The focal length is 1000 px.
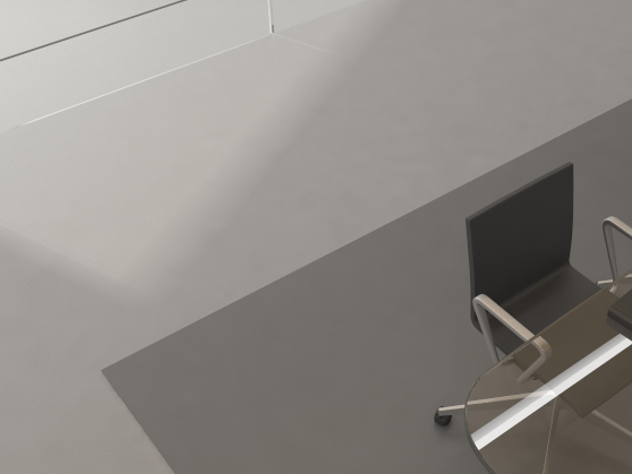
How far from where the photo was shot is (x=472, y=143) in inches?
172

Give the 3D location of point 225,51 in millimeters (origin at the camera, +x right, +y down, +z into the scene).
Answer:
(-445, -922, 4990)

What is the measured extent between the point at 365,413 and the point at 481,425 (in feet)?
3.21

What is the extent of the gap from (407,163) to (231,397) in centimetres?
140

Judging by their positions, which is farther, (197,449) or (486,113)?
(486,113)

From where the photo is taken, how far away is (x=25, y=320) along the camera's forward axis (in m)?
3.68

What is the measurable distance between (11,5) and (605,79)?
2693 mm

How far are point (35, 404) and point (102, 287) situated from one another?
541mm

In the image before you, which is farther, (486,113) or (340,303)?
(486,113)

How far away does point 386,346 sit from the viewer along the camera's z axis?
3.50m

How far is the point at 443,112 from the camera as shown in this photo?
4541 millimetres

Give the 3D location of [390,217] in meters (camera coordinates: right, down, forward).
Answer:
(0.30, -0.08, 4.01)

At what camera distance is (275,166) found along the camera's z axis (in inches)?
169

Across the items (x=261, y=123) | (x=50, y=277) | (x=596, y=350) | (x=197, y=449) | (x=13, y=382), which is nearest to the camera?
(x=596, y=350)

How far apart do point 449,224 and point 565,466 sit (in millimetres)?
1793

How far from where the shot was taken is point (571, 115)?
14.7ft

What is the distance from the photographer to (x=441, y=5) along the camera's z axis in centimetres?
528

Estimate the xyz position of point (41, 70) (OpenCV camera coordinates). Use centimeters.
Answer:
(-120, -73, 447)

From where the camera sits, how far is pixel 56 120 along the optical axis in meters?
4.59

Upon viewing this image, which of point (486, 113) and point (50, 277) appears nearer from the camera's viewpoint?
point (50, 277)

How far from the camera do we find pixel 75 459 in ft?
10.6

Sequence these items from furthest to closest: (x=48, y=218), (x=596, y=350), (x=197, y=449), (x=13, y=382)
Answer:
(x=48, y=218)
(x=13, y=382)
(x=197, y=449)
(x=596, y=350)

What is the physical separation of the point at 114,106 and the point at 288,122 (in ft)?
2.65
